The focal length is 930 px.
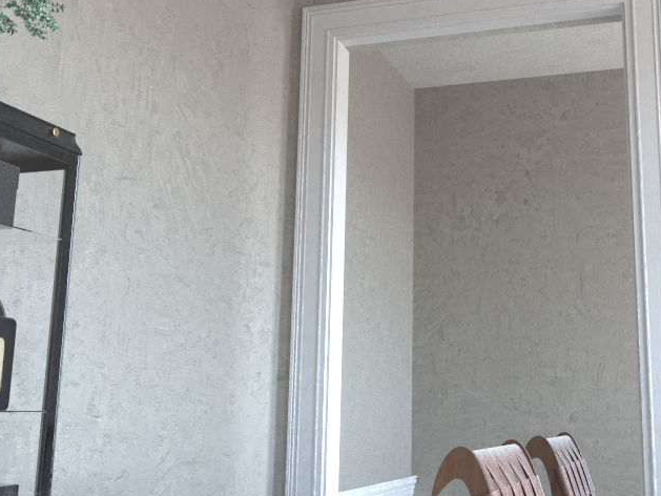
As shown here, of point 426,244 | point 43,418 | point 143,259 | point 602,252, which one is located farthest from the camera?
point 426,244

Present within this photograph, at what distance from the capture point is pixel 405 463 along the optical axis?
6.85 meters

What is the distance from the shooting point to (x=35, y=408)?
2257 mm

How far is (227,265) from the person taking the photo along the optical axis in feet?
14.6

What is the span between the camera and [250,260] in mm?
4674

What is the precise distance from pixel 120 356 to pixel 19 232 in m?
1.49

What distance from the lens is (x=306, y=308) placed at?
4.90 m

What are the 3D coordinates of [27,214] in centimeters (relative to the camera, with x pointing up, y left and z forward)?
(8, 72, 225)

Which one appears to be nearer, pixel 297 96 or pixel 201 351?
pixel 201 351

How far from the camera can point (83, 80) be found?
347 centimetres

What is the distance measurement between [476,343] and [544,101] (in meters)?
1.92

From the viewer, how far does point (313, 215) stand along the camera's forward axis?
497 centimetres

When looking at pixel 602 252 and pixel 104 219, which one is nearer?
pixel 104 219

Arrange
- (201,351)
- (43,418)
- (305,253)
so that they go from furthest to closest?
(305,253) → (201,351) → (43,418)

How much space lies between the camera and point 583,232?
6756 mm

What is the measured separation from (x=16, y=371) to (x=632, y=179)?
3.12 m

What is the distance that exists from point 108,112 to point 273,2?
5.66 feet

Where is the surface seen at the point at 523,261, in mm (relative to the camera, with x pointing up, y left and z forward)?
(-98, -1443, 6893)

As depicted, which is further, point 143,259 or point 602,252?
point 602,252

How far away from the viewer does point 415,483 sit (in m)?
6.93

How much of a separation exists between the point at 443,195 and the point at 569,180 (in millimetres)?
969

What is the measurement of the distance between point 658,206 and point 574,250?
8.15 feet

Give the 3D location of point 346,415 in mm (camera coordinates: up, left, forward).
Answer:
(-1031, -100, 5799)
